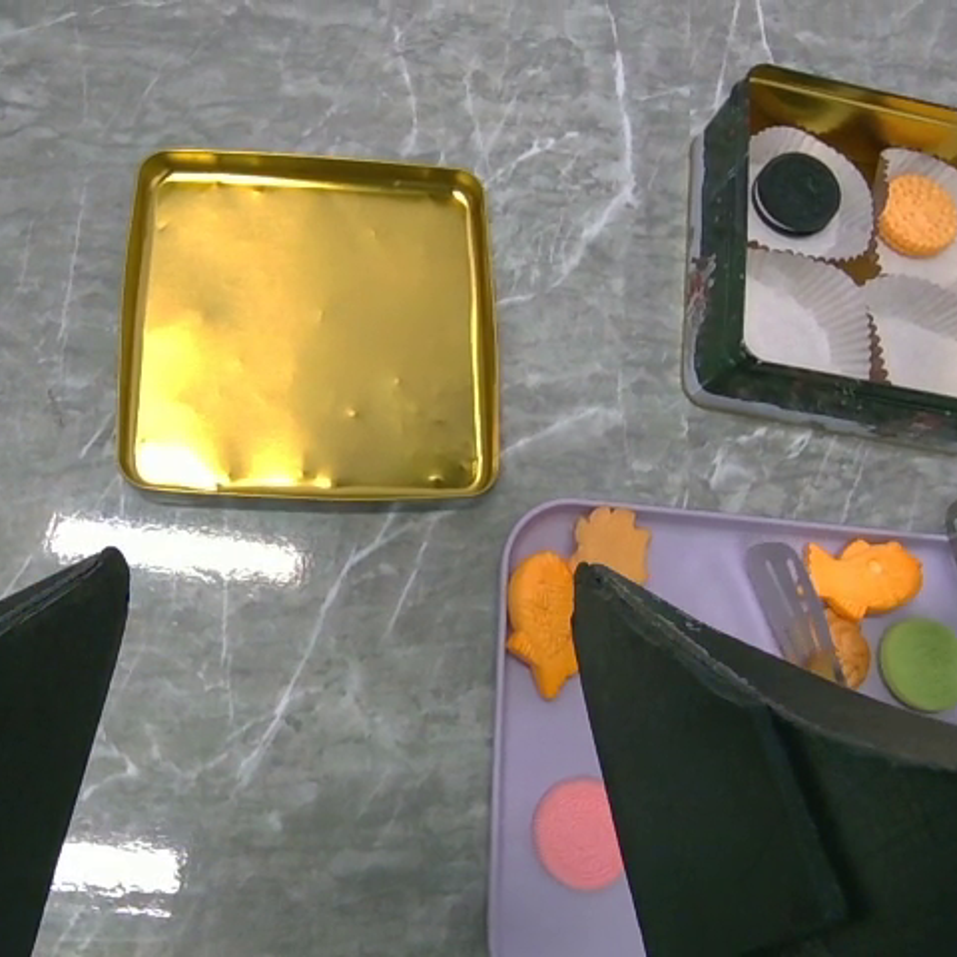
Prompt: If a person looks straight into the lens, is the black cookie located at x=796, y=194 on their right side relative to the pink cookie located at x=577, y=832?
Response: no

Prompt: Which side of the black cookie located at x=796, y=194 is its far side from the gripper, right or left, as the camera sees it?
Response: right

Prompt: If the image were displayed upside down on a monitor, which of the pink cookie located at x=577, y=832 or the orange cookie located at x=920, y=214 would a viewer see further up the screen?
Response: the pink cookie

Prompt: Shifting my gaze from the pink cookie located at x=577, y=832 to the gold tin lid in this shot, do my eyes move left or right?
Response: left

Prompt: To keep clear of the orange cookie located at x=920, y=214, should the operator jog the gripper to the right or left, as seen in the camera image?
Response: left

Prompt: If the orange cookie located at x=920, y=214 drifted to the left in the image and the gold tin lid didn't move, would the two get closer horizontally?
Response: yes

